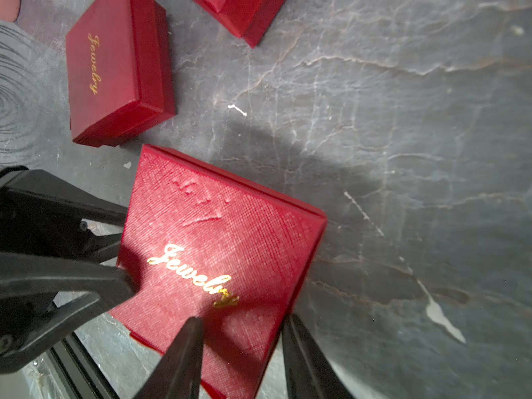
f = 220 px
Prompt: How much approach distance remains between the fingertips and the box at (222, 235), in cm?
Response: 1.3

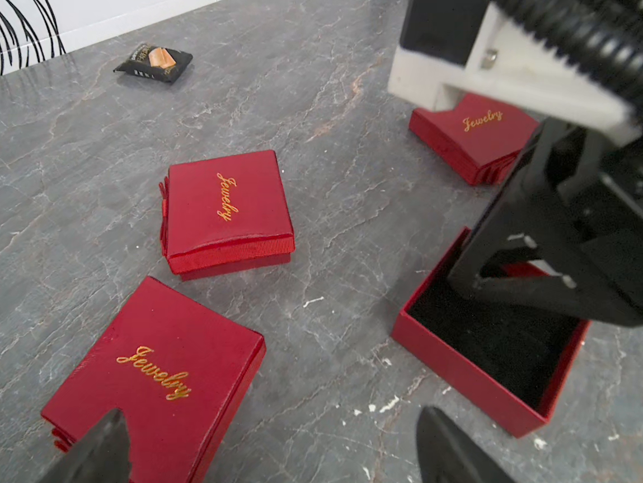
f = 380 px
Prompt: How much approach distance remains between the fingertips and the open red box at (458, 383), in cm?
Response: 8.7

